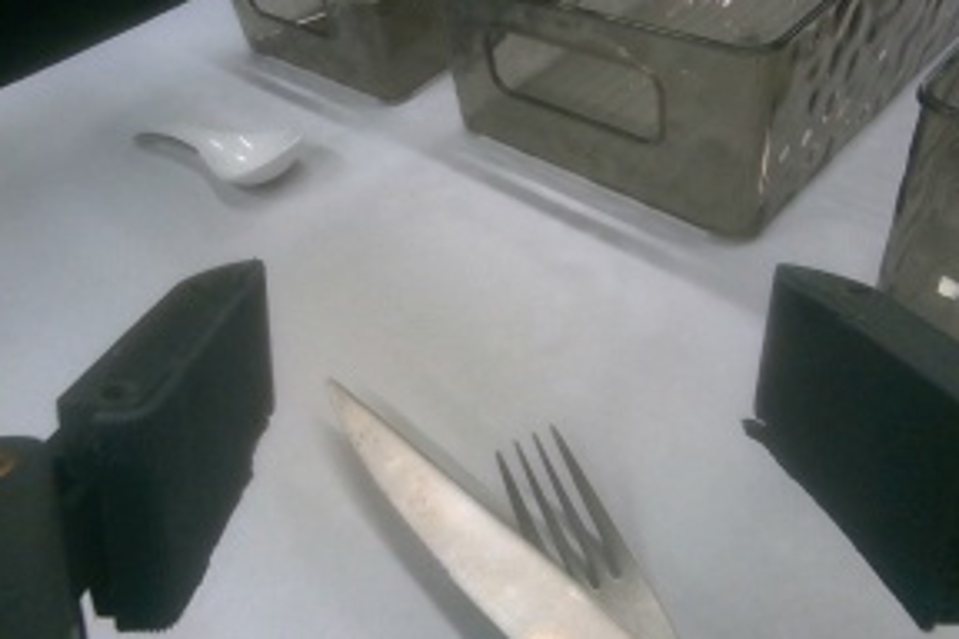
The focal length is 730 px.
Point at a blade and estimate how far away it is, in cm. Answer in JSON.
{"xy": [514, 584], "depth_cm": 17.3}
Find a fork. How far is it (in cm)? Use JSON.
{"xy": [587, 550], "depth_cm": 18.6}
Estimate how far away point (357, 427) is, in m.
0.215
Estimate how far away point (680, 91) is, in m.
0.230
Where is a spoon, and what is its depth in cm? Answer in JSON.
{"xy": [244, 158], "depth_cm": 34.6}
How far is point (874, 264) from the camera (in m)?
0.238
